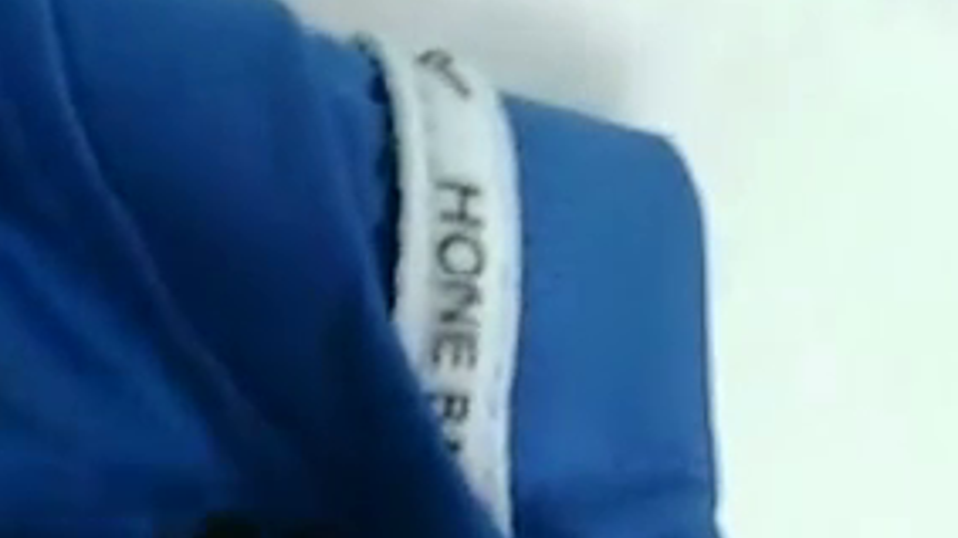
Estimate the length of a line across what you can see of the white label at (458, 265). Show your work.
True size ≈ 3.8 cm
Edges: (435, 51), (485, 512)
Apparent size = √((485 - 435)² + (512 - 51)²) = 464 px
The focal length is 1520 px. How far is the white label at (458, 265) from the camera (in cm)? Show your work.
Depth = focal length × true size / apparent size = 1520 × 3.8 / 464 = 12.4 cm
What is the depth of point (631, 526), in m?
0.132
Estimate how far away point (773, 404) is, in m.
0.139
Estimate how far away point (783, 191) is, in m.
0.133
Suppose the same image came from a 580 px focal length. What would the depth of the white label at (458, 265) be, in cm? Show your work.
Depth = focal length × true size / apparent size = 580 × 3.8 / 464 = 4.8 cm
